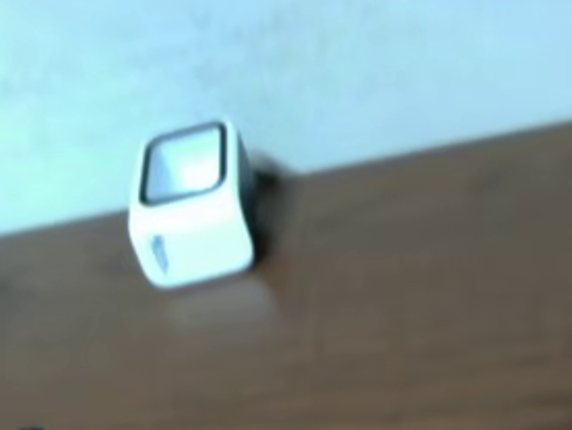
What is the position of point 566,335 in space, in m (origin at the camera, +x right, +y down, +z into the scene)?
(0.158, 0.068, 0.359)

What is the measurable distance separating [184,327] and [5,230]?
0.347m

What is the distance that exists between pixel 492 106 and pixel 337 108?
0.139 meters

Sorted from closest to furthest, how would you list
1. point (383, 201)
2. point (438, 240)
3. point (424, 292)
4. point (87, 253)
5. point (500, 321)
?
point (500, 321)
point (424, 292)
point (438, 240)
point (383, 201)
point (87, 253)

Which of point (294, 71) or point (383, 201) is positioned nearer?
point (383, 201)

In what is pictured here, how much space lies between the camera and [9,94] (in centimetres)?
66.5

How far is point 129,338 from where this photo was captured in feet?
1.643

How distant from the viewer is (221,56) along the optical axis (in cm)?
60.6

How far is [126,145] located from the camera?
0.670 metres

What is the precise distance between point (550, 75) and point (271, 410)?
0.375 meters

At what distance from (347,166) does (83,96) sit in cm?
25.3

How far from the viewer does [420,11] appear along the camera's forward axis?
55.4 cm

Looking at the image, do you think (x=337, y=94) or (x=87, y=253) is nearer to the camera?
(x=337, y=94)

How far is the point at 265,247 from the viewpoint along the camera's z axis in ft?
1.820

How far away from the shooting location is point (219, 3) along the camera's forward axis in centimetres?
58.2

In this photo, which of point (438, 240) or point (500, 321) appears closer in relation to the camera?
point (500, 321)

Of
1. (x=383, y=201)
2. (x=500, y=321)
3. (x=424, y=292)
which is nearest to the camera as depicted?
(x=500, y=321)

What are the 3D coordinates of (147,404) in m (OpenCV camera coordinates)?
(-0.084, 0.117, 0.428)

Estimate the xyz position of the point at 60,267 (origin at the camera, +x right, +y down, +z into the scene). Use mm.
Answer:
(-200, 48, 636)

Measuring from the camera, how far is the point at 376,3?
557 mm

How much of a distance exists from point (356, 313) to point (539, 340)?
0.409ft

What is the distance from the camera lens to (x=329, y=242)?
0.530 metres

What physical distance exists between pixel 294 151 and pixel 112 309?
0.217m
